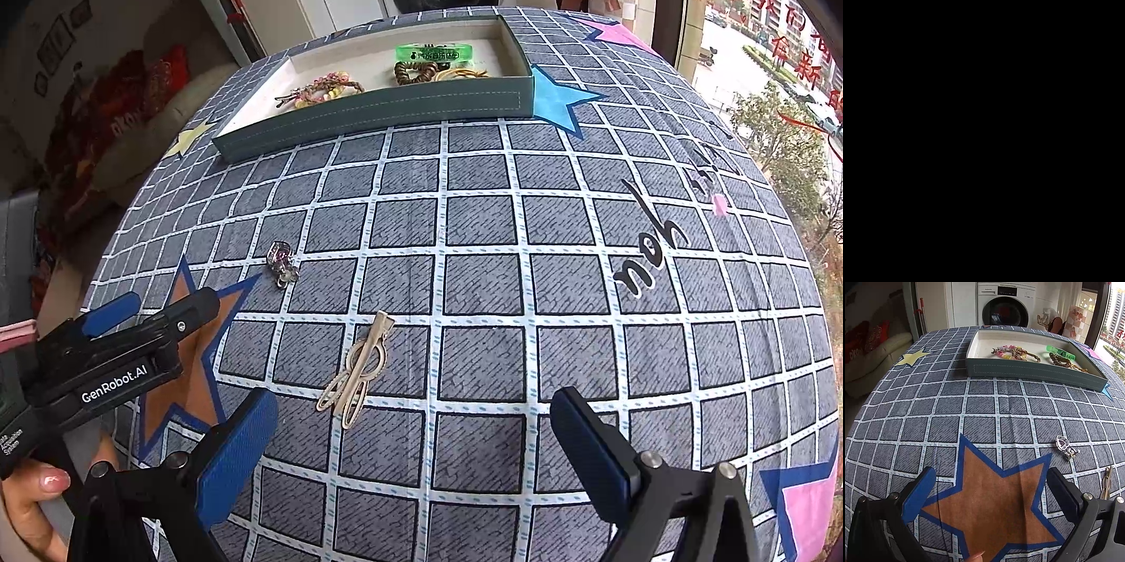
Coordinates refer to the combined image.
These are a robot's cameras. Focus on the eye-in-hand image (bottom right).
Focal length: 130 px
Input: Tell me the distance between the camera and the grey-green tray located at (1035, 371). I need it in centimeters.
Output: 19.6 centimetres
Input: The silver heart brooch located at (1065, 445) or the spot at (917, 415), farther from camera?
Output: the spot at (917, 415)
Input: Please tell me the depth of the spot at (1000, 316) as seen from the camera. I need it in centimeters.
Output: 103.2 centimetres
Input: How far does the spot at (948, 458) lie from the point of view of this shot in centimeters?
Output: 13.3 centimetres
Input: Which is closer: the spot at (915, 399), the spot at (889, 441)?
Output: the spot at (889, 441)
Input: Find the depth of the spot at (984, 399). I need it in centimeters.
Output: 18.1 centimetres
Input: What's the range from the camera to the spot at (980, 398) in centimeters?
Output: 18.4 centimetres
